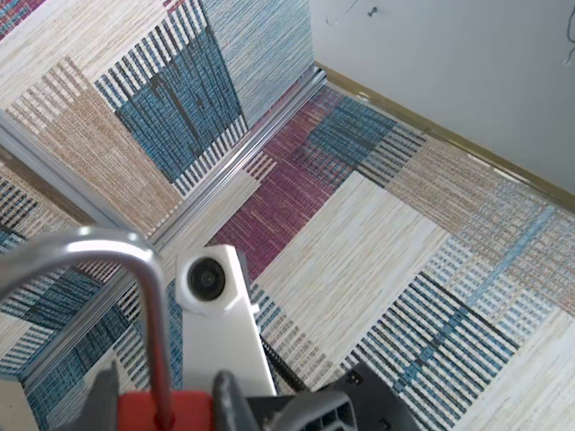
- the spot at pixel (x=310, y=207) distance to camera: 906 mm
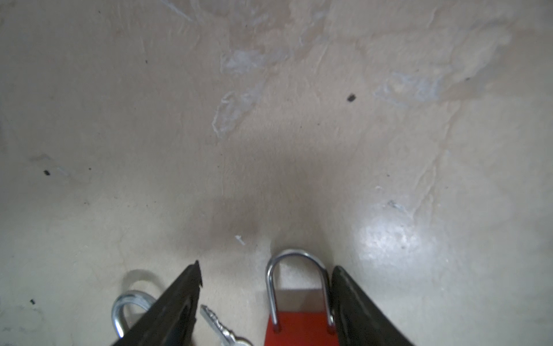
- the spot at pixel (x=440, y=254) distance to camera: 88 mm
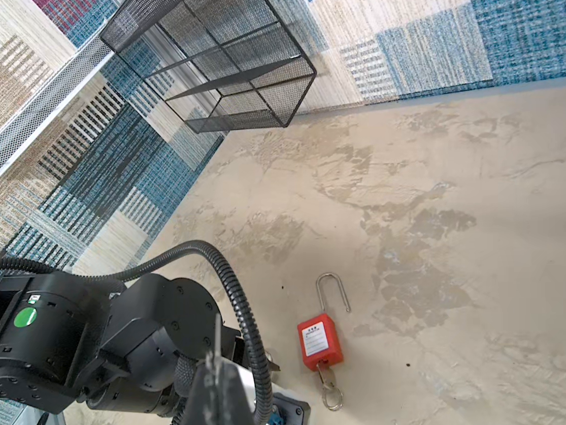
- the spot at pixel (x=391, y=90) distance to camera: 620 mm
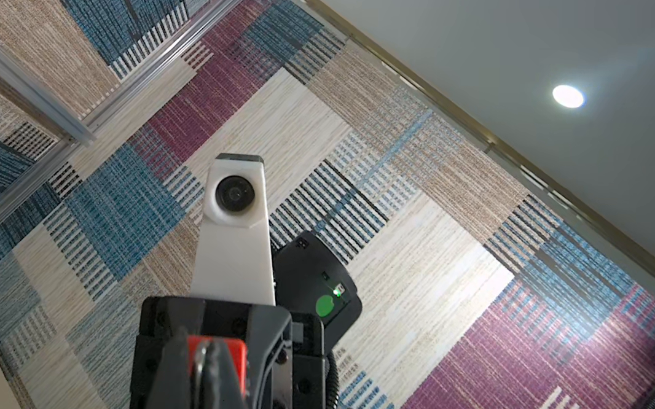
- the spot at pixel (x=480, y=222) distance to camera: 885 mm
